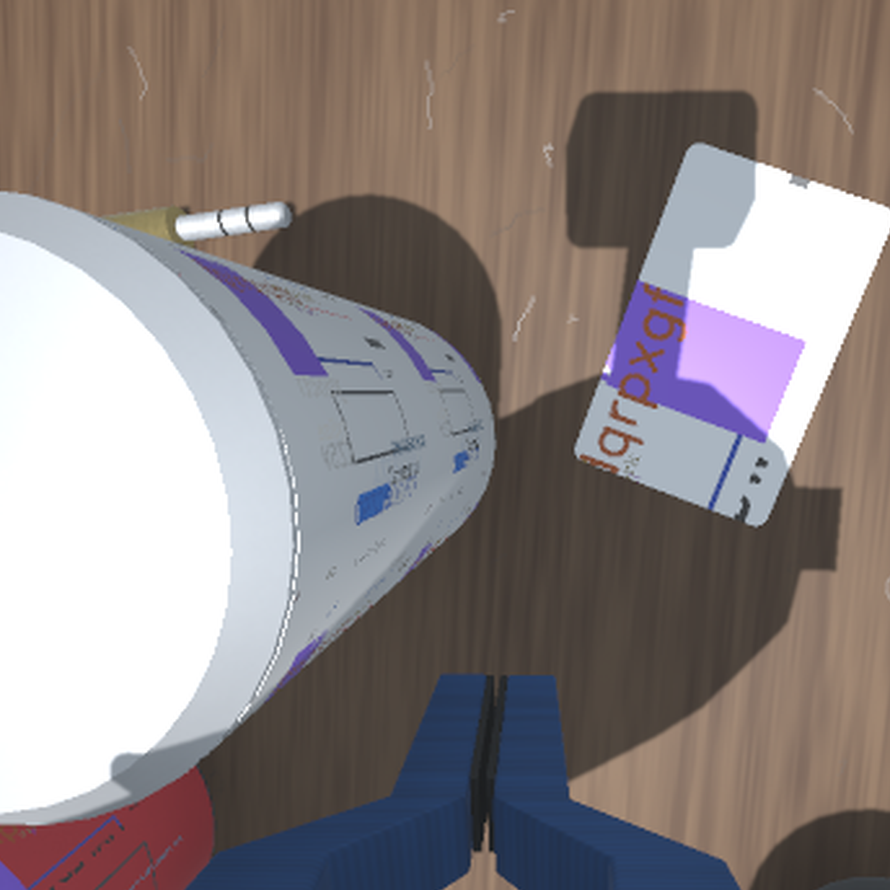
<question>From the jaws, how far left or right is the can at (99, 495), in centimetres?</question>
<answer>3.4cm to the left</answer>
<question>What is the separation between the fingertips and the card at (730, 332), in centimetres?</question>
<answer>roughly 11.3cm</answer>
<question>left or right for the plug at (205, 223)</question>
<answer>left</answer>
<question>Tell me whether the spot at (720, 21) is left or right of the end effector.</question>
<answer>right</answer>
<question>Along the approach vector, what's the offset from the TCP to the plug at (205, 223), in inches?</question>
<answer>roughly 3.8in</answer>
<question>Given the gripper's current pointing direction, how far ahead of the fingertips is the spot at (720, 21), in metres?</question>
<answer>roughly 0.104m</answer>
